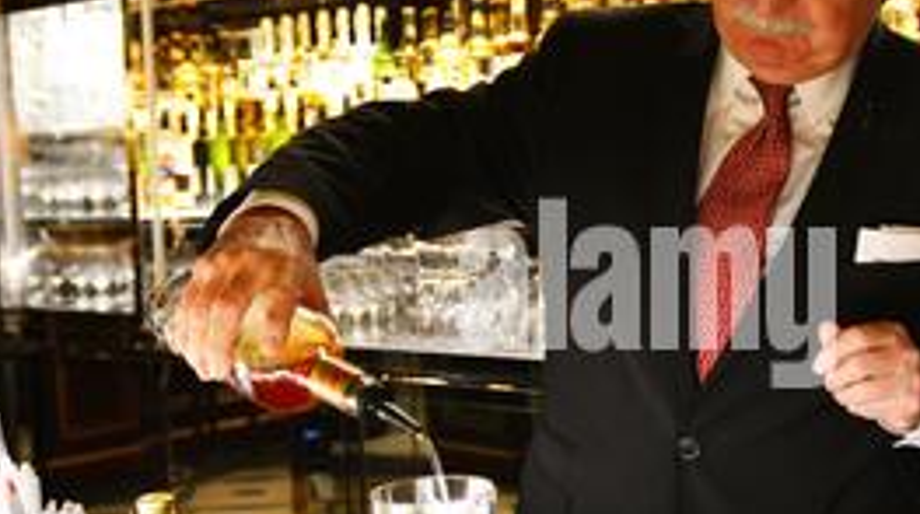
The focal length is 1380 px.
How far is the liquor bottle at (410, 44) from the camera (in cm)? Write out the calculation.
Edges: (411, 7), (414, 88)
Real size: about 23.5 cm
Size in pixels = sqrt((414 - 411)^2 + (88 - 7)^2) = 81 px
Distance from the camera = focal length * real size / size in pixels = 1380 * 23.5 / 81 = 400.4 cm
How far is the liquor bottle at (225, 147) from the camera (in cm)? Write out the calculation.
Edges: (220, 100), (226, 195)
Real size: about 31.0 cm
Size in pixels = sqrt((226 - 220)^2 + (195 - 100)^2) = 95 px
Distance from the camera = focal length * real size / size in pixels = 1380 * 31.0 / 95 = 450.3 cm
